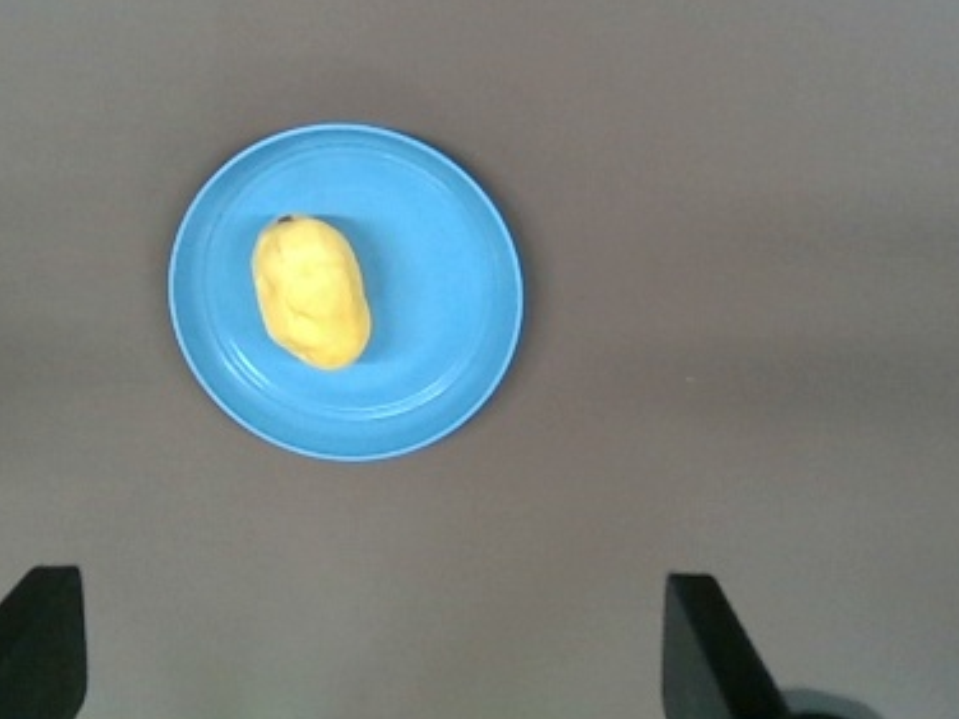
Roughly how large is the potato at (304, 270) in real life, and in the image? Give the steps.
Real span: about 8.6 cm
Edge pixels: (292, 216), (328, 368)
Apparent span = sqrt((328 - 292)^2 + (368 - 216)^2) = 156 px
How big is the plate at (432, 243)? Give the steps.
Real span: about 19.9 cm
Edge pixels: (169, 291), (521, 291)
Apparent span = 521 - 169 = 352 px
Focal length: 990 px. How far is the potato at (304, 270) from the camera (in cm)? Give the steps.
Depth = focal length * real span / apparent span = 990 * 8.6 / 156 = 54.6 cm
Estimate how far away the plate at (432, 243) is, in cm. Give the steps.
Depth = focal length * real span / apparent span = 990 * 19.9 / 352 = 56.0 cm
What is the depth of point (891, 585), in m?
0.61
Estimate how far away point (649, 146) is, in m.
0.55
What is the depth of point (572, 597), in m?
0.62
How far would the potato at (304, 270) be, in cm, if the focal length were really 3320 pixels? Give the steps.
Depth = focal length * real span / apparent span = 3320 * 8.6 / 156 = 183.0 cm
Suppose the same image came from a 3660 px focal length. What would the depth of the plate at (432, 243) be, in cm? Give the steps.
Depth = focal length * real span / apparent span = 3660 * 19.9 / 352 = 206.9 cm
